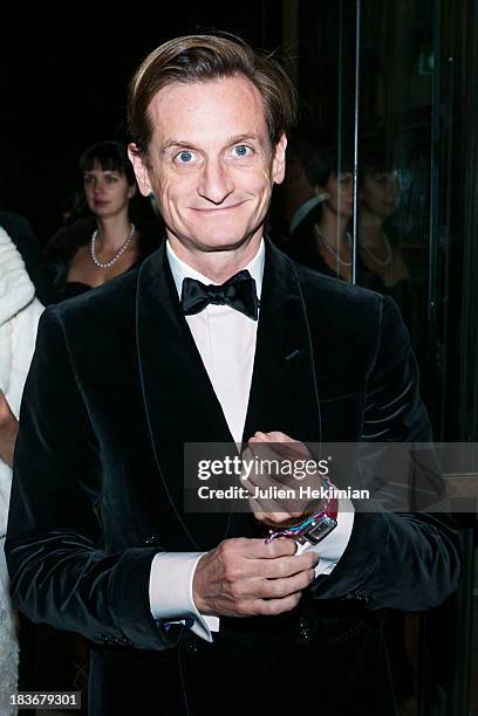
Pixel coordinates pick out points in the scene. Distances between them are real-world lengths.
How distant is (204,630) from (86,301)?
1.84 ft

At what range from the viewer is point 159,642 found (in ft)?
5.21

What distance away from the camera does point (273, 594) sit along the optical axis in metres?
1.48

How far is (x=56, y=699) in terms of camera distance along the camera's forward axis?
253cm

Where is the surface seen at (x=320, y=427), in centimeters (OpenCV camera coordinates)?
(13, 11, 171)

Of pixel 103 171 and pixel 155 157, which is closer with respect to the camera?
pixel 155 157

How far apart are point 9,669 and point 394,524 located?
121cm

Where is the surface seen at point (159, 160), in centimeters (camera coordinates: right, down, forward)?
(-12, -30, 162)

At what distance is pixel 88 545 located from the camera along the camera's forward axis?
169 cm

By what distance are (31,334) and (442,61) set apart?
4.98 ft

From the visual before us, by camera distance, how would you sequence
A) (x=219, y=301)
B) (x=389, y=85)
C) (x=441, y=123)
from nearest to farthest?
1. (x=219, y=301)
2. (x=441, y=123)
3. (x=389, y=85)

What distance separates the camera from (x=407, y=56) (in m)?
3.91

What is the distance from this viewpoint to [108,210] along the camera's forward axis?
4.57 m

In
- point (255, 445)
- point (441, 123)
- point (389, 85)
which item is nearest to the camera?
point (255, 445)

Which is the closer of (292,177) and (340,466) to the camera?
(340,466)

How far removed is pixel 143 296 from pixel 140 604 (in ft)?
1.64

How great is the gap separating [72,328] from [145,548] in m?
0.37

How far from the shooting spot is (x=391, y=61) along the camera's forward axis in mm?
4023

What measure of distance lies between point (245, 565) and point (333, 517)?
160 mm

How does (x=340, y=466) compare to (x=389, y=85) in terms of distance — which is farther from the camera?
(x=389, y=85)

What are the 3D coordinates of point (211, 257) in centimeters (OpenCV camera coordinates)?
(-4, -16, 170)

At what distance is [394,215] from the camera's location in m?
3.79

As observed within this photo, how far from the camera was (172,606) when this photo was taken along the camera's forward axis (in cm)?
158
